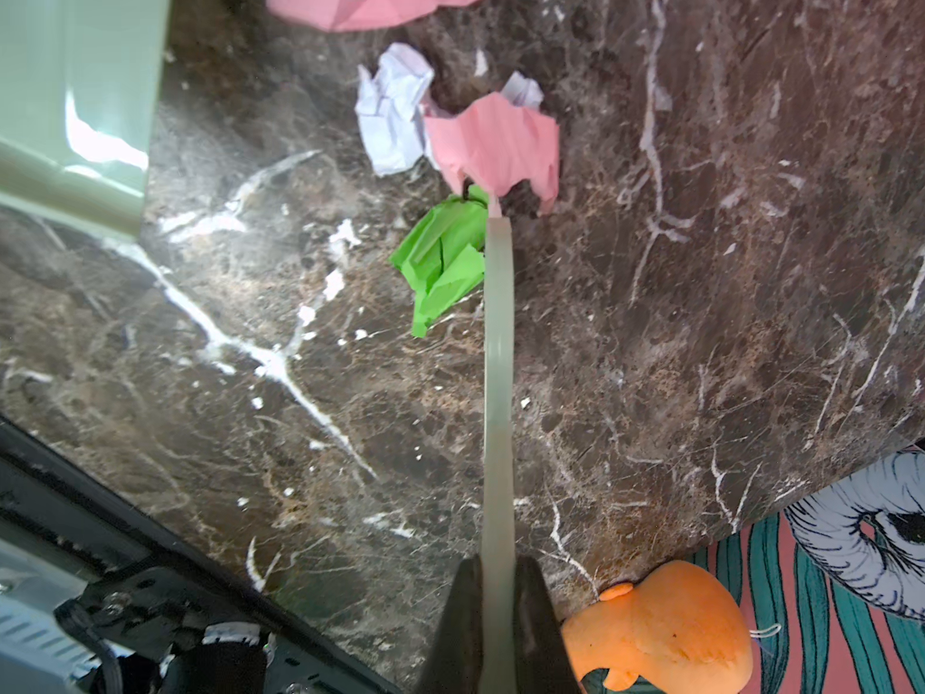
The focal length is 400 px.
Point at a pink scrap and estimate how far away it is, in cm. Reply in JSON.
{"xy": [495, 145], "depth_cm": 16.0}
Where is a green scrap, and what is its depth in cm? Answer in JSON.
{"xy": [441, 261], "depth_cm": 18.0}
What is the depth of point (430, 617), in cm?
37.0
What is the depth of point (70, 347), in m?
0.17
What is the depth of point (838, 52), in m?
0.20
